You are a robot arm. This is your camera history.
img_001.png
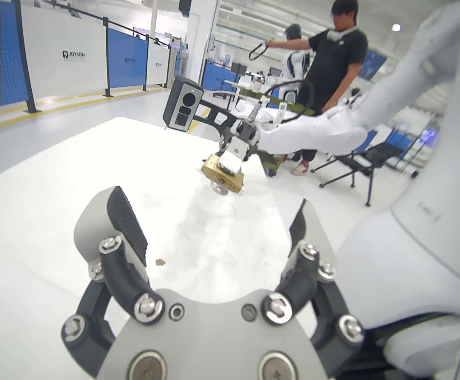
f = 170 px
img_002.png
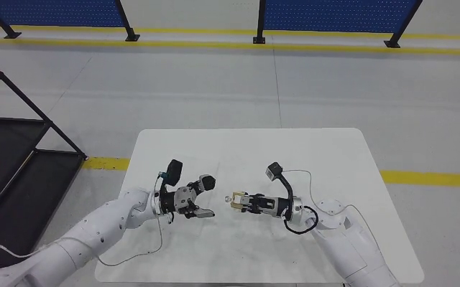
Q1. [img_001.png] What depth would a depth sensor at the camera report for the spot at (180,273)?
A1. approx. 24.9 cm

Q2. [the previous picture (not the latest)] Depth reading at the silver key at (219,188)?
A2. approx. 17.9 cm

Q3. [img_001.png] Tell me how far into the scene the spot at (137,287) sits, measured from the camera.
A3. approx. 6.4 cm

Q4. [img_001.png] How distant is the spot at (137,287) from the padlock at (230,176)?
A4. approx. 13.0 cm

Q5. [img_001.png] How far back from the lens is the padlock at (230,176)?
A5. approx. 17.5 cm

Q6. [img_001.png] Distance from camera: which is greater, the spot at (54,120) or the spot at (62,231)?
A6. the spot at (54,120)

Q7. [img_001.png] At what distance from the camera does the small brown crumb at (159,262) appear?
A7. approx. 25.2 cm

